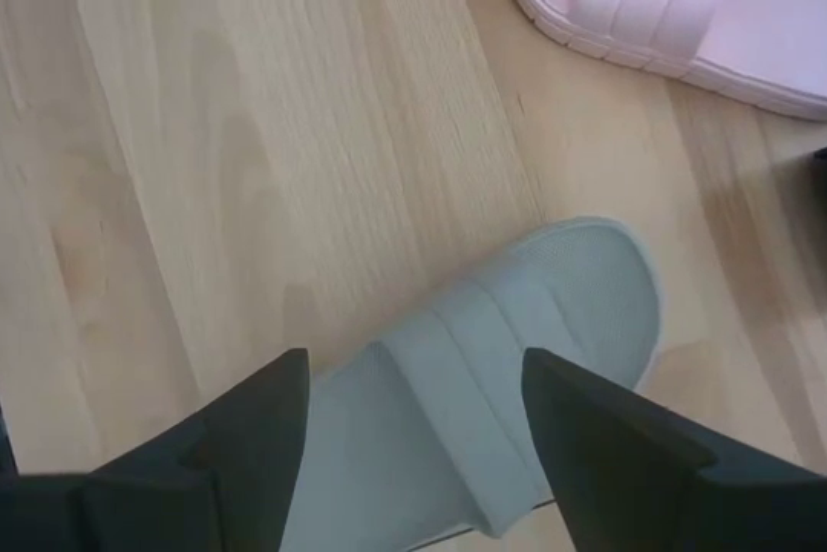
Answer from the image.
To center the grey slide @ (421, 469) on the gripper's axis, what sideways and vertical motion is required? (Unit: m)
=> 0.011 m right / 0.103 m down
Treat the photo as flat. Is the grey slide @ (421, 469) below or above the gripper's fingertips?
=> below
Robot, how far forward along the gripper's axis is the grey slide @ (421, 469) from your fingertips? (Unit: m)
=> 0.084 m
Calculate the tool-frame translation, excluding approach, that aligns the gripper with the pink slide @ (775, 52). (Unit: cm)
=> 21.9 cm right / 7.8 cm up
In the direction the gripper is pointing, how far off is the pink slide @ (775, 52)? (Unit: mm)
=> 215 mm
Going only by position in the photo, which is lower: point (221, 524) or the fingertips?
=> point (221, 524)
